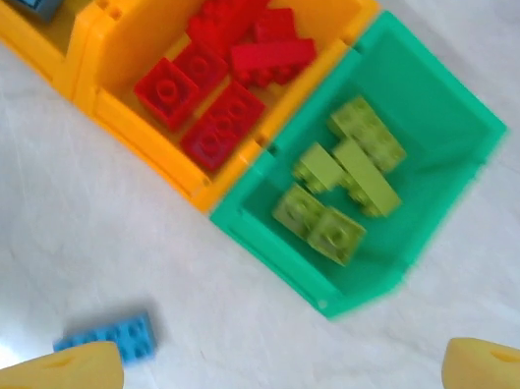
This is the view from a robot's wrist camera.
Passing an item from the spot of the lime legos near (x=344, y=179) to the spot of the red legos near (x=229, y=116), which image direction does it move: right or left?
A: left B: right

A: left

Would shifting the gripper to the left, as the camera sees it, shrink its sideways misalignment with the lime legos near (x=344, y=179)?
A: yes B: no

B: no

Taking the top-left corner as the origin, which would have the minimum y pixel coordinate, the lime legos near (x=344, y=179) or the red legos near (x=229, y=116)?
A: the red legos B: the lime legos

A: the red legos

